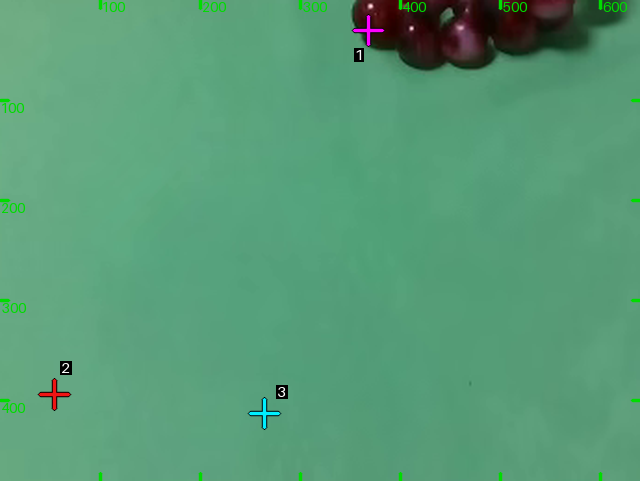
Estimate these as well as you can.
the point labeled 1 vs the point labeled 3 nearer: the point labeled 3
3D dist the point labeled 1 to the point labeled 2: 7 inches
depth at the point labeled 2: 14 inches
